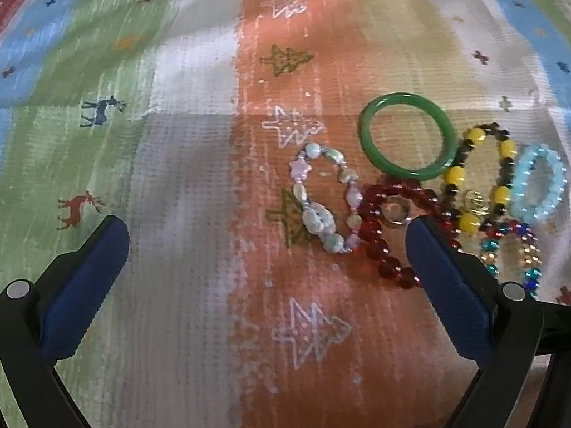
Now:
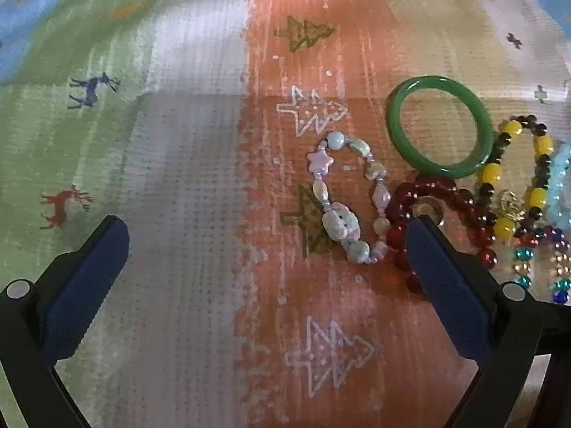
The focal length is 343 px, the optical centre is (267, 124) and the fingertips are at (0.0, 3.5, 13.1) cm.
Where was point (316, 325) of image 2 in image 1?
[298, 306]
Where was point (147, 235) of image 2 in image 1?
[152, 231]
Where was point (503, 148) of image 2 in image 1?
[466, 153]
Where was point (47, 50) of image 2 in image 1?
[59, 75]
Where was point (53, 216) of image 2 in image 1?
[69, 218]
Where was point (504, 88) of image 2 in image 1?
[468, 100]
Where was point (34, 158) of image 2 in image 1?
[51, 169]
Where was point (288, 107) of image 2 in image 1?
[272, 124]
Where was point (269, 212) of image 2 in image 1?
[256, 210]
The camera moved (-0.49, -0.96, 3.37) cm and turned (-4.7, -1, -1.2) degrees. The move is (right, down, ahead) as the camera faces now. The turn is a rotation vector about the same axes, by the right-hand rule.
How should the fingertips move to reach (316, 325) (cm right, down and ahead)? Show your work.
In image 1: (298, 306)
Lens distortion: too large to triangulate
Depth by eye: about 13.8 cm
Right of the camera: about 2.3 cm
Down from the camera: about 9.3 cm
From the fingertips = (right, down, depth) - fingertips = (2.3, 9.3, 13.8) - (0.0, 3.5, 13.1) = (2.3, 5.8, 0.7) cm
Between the fingers? no
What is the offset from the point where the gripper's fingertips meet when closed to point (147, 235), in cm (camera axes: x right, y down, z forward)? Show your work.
In image 1: (152, 231)
Lens distortion: large, but it has little effect on this depth
Without the rotation = (152, 231) rotated by (4.7, 1, 1.2) degrees = (159, 198)
Disparity in y = 198 - 235 = -37 px
Pixels from centre = 198 - 124 = 74 px
Depth = (focal length * move down - pixels from centre * move ahead) / disparity = (343 * (-0.96) - 74 * 3.37) / (-37) = (-329.28 - 249.38) / (-37) = -578.66 / (-37) = 15.6 cm
Right of the camera: about -5.9 cm
Down from the camera: about 5.5 cm
From the fingertips = (right, down, depth) - fingertips = (-5.9, 5.5, 15.6) - (0.0, 3.5, 13.1) = (-5.9, 2.0, 2.5) cm
Between the fingers? no
